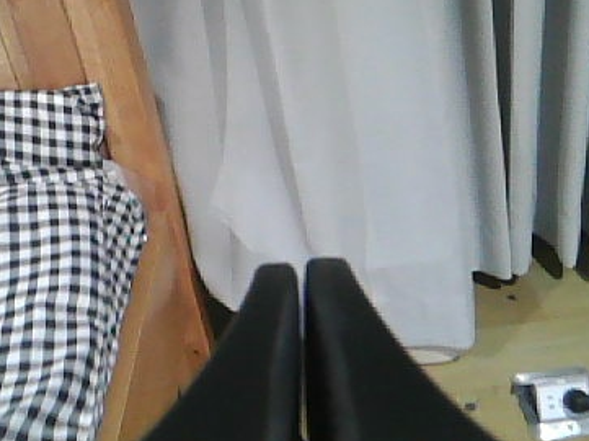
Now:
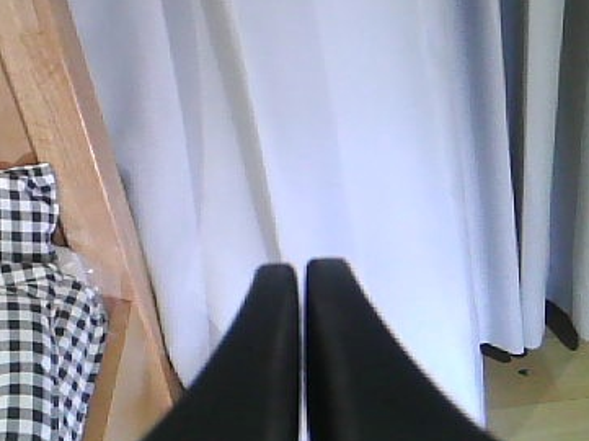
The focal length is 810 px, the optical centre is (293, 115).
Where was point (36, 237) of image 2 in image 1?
[86, 146]
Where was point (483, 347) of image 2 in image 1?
[475, 274]
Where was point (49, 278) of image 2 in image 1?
[98, 178]
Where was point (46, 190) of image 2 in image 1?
[94, 107]
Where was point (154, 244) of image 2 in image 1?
[183, 163]
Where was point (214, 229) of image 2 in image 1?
[236, 151]
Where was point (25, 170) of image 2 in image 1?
[76, 89]
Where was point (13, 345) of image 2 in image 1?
[73, 222]
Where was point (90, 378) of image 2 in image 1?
[133, 261]
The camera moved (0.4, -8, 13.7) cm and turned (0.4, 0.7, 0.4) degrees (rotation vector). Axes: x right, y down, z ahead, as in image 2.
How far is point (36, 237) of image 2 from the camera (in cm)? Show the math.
In image 1: (86, 146)
Lens distortion: small
Without the rotation = (86, 146) rotated by (-0.4, -0.7, -0.4) degrees = (76, 153)
Disparity in y = 153 − 237 = -84 px
Pixels from centre = 153 − 115 = 38 px
Depth = (focal length × move down − pixels from centre × move ahead) ÷ disparity = (810 × (-8) − 38 × 13.7) ÷ (-84) = (-6480 − 520.6) ÷ (-84) = -7000.6 ÷ (-84) = 83.3 cm
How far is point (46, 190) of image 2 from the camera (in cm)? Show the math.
In image 1: (94, 107)
Lens distortion: small
Without the rotation = (94, 107) rotated by (-0.4, -0.7, -0.4) degrees = (83, 114)
Disparity in y = 114 − 190 = -76 px
Pixels from centre = 114 − 115 = -1 px
Depth = (focal length × move down − pixels from centre × move ahead) ÷ disparity = (810 × (-8) − (-1) × 13.7) ÷ (-76) = (-6480 − (-13.7)) ÷ (-76) = -6466.3 ÷ (-76) = 85.1 cm
